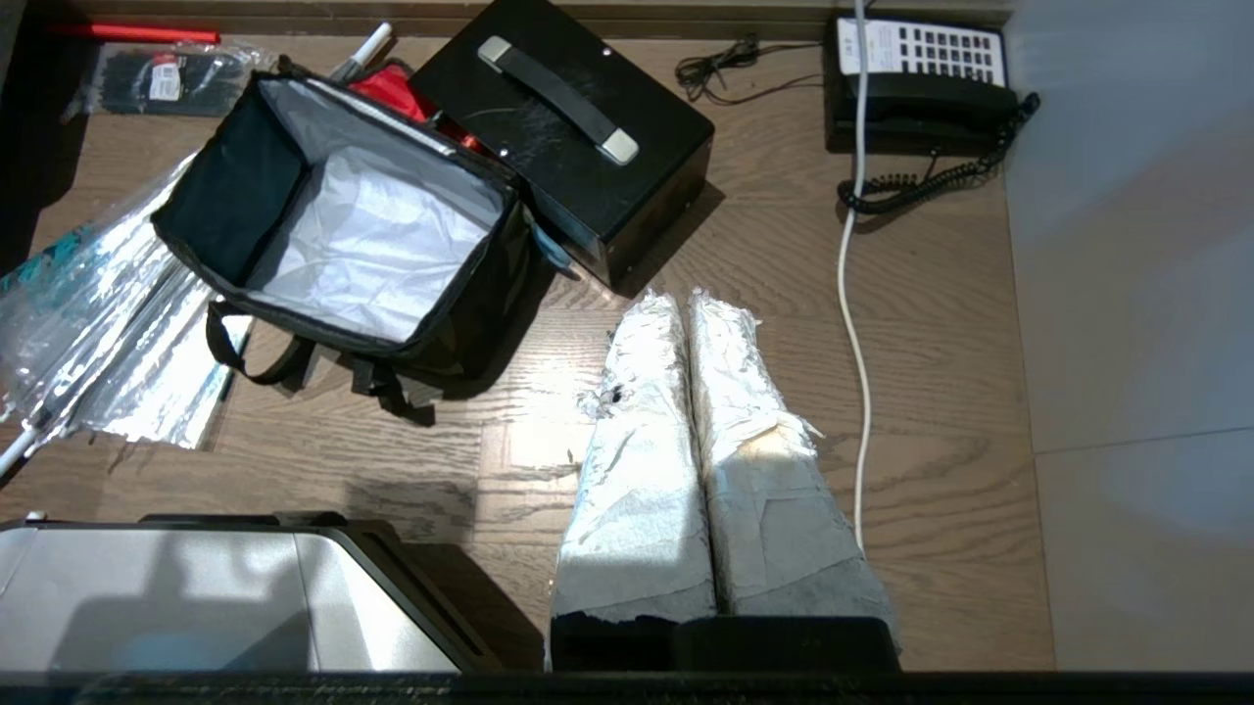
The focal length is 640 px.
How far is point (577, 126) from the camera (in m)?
0.607
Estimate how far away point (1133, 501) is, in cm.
54.6
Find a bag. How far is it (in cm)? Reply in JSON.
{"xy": [350, 226], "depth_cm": 75.2}
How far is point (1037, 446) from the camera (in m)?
0.689
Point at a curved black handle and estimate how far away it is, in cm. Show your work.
Position in the image: (503, 55)
Opposite edges: (485, 41), (634, 156)
Size in the image = √((634 − 485)² + (156 − 41)²) = 188 px
Actual size ≈ 19.0 cm
Depth = focal length × actual size / size in the image = 640 × 19.0 / 188 = 64.7 cm
